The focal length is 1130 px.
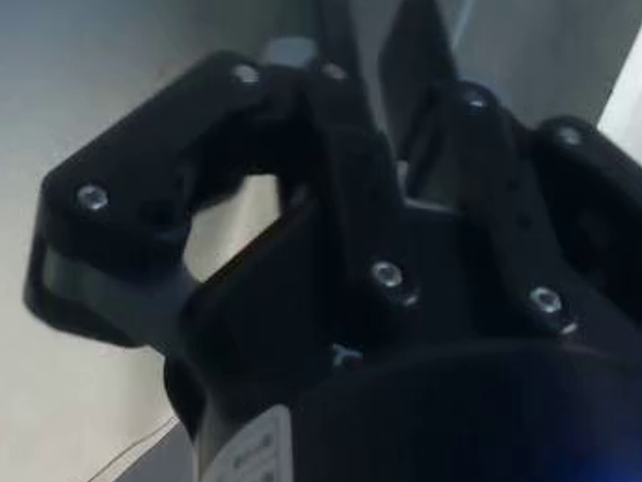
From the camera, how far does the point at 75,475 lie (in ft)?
2.275

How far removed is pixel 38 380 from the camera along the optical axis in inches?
24.32

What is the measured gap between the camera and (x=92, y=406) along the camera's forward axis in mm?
666

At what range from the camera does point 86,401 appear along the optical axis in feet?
2.163

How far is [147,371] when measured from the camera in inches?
27.06

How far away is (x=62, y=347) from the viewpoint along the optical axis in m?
0.616

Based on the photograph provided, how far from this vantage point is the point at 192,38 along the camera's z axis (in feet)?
1.825

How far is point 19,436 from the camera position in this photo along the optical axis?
0.632 meters
